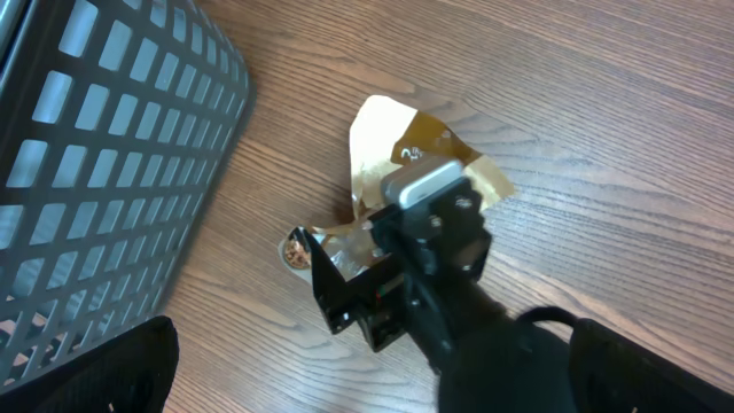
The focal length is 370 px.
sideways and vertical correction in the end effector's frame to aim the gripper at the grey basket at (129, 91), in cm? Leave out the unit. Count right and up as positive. (-15.3, 3.5)
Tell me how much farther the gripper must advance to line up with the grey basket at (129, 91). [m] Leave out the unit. 0.174
